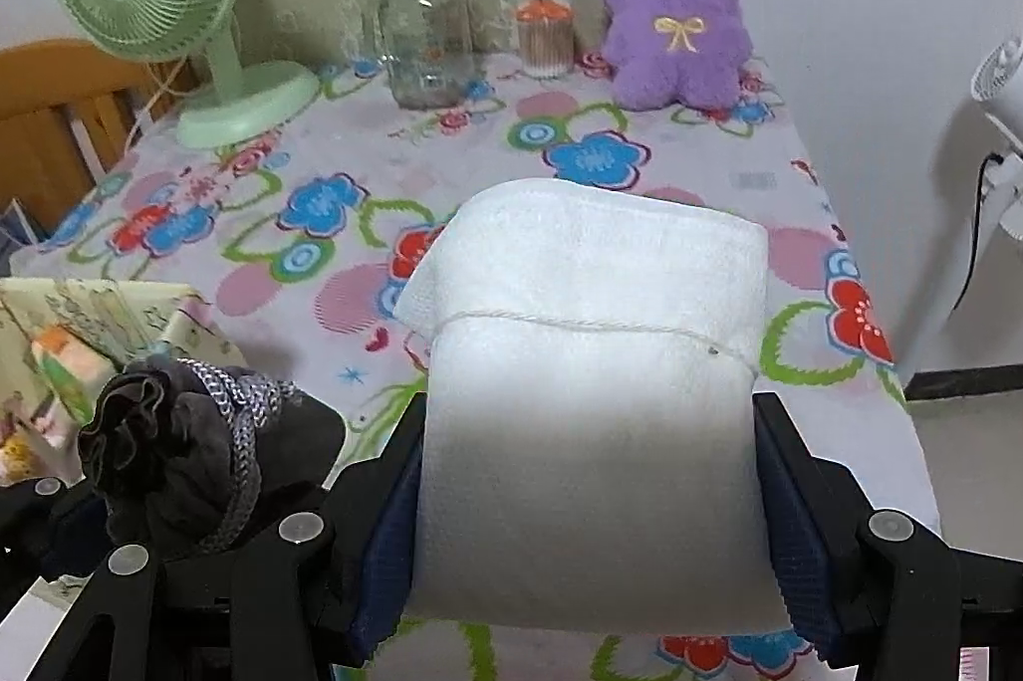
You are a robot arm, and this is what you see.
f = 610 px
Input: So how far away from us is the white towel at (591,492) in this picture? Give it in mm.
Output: 91 millimetres
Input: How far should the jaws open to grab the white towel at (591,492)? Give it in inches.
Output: 2.2 inches
